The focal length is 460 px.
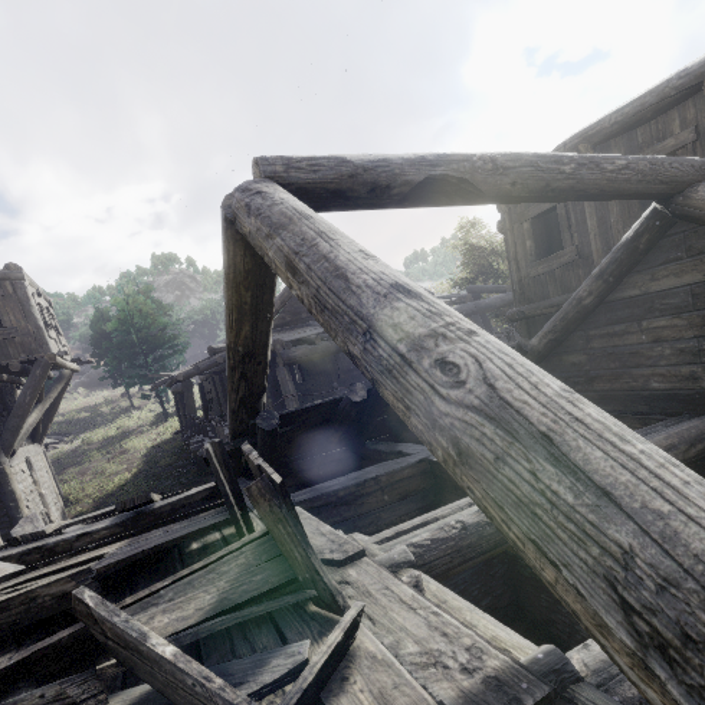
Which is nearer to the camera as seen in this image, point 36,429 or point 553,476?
point 553,476

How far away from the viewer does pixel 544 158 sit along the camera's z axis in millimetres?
4438

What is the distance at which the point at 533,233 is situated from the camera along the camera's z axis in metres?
10.1

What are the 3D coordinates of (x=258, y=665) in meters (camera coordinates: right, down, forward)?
(-0.44, 1.47, 2.09)

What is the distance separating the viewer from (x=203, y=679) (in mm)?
1719

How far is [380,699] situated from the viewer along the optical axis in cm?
180

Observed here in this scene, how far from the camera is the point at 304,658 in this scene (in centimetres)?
205

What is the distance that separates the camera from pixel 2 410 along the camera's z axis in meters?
15.9

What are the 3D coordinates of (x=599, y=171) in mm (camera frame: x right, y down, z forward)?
(2448, -1777, 4606)

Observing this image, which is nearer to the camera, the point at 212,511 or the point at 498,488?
the point at 498,488

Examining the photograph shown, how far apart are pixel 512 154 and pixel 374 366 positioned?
11.6 feet

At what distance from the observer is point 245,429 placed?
6022mm

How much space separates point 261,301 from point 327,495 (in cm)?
243

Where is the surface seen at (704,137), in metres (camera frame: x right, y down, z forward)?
(5.34, -3.24, 7.03)

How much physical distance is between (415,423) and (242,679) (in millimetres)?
1516

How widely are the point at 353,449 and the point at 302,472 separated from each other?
946mm

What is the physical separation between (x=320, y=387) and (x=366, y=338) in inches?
632

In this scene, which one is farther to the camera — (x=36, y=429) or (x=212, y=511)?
(x=36, y=429)

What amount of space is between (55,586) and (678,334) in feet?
21.3

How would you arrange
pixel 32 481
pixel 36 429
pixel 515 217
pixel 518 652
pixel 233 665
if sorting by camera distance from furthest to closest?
pixel 36 429 > pixel 32 481 > pixel 515 217 > pixel 233 665 > pixel 518 652

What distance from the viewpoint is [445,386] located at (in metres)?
1.39

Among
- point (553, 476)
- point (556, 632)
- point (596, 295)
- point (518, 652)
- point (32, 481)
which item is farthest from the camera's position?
point (32, 481)

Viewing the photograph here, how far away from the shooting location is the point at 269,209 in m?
2.95
